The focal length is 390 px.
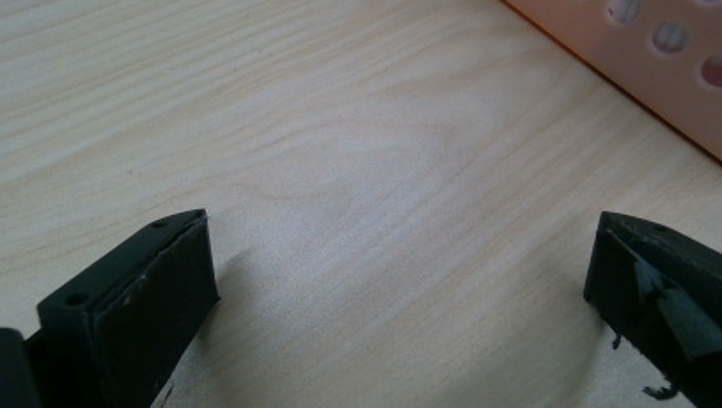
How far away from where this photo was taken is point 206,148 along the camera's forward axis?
0.453 feet

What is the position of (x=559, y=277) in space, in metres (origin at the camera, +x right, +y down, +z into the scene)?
(0.062, 0.023, 0.118)

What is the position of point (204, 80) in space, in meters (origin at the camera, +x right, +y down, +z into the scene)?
(-0.061, -0.048, 0.152)

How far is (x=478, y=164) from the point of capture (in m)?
0.135

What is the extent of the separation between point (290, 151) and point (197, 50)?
65 mm

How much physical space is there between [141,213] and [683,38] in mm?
184

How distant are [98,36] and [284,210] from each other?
11.7 centimetres

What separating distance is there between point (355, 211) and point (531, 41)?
10.8cm

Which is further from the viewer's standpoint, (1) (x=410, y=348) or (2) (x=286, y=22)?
(2) (x=286, y=22)

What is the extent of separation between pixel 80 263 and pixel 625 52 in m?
0.198

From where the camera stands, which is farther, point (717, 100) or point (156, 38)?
point (156, 38)

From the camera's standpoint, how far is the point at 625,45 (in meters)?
0.136

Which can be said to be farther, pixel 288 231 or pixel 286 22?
pixel 286 22

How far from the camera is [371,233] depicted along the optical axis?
4.88 inches

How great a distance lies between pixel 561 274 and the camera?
11.8cm

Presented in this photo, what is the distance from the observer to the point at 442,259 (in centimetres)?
12.0

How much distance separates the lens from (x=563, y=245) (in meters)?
0.122

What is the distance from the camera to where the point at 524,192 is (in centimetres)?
13.0

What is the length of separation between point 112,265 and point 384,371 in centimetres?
7.3

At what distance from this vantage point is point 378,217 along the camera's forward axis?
0.414ft

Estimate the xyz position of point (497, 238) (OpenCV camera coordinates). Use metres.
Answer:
(0.044, 0.011, 0.123)
